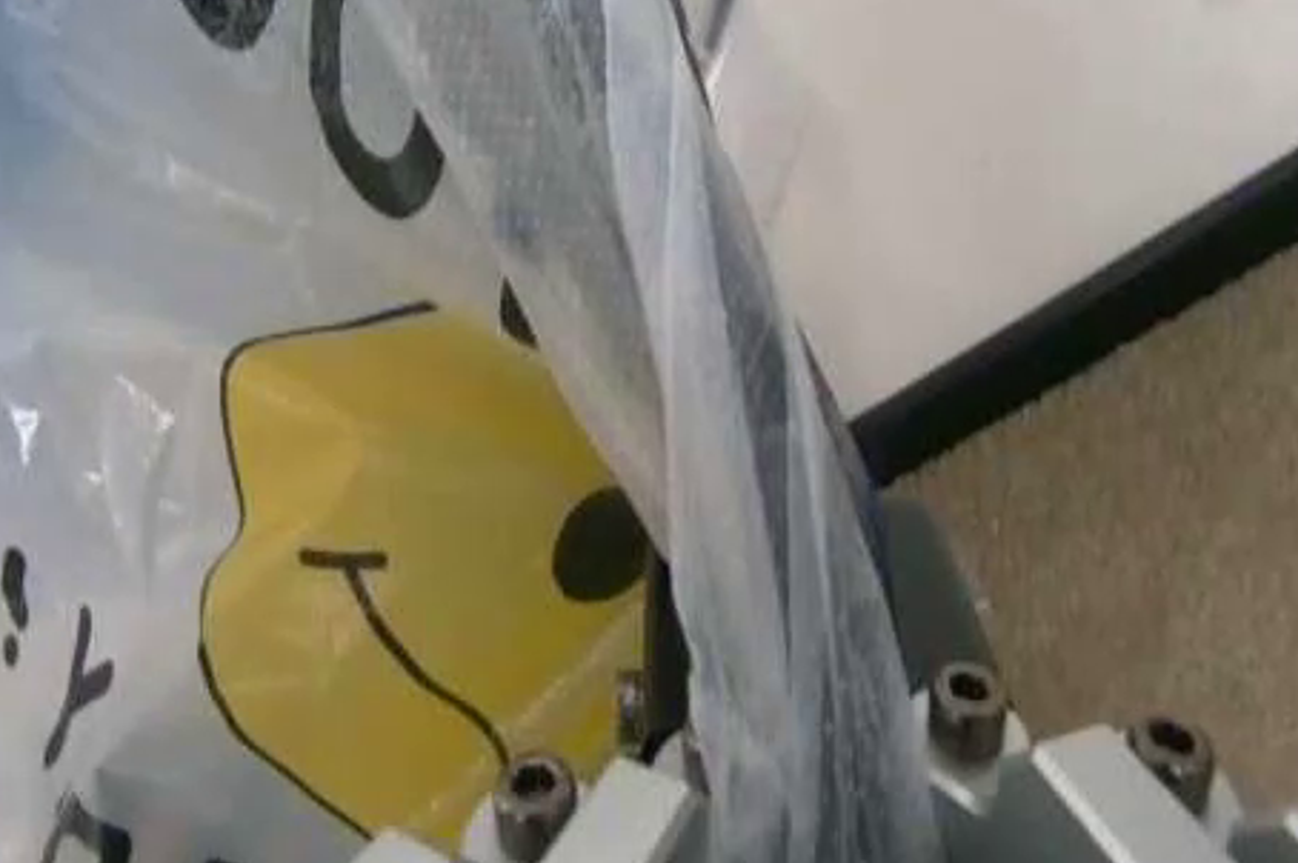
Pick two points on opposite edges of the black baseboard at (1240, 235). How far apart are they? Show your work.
Physical size ≈ 4.2 cm
Edge pixels: (1218, 200), (1257, 263)
Size in pixels = √((1257 − 1218)² + (263 − 200)²) = 74 px
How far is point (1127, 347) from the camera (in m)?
0.54
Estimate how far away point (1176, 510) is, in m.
0.50
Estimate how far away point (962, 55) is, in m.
0.42
